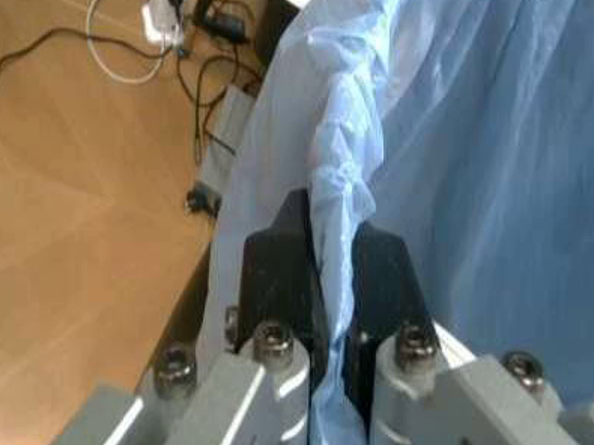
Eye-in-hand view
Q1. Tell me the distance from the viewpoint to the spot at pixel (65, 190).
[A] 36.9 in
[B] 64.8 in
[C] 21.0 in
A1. A

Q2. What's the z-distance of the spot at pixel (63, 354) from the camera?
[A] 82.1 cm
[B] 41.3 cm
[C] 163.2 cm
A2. A

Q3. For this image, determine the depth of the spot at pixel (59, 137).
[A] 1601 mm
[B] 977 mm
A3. B

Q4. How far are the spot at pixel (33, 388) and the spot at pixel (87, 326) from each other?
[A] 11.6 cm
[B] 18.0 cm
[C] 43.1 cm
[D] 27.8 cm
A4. A

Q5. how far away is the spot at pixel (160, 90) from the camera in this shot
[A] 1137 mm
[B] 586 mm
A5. A

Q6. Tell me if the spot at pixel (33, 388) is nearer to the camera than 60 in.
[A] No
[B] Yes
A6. B

